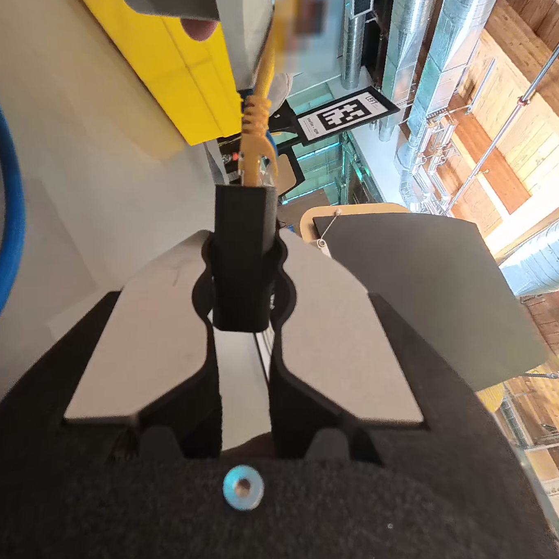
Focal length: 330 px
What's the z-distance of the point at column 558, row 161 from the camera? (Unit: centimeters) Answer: about 350.1 cm
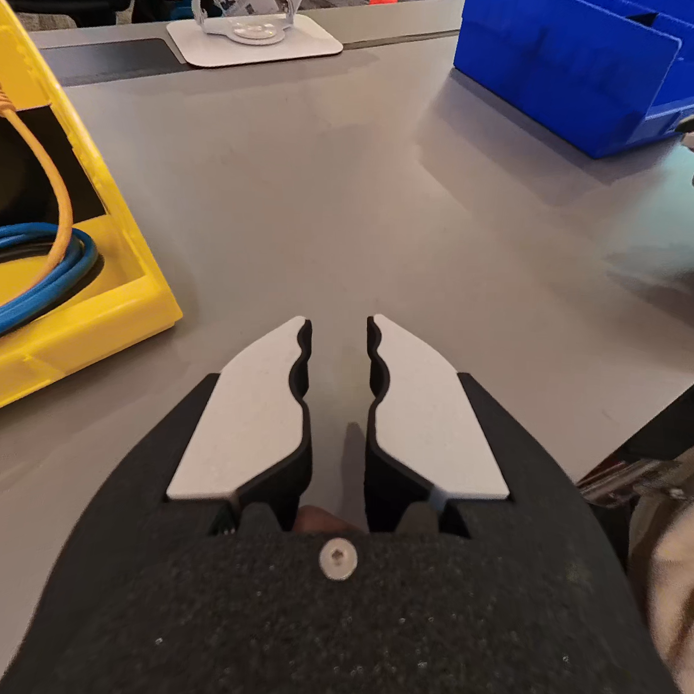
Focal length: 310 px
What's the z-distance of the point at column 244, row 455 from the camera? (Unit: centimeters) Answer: about 6.9 cm
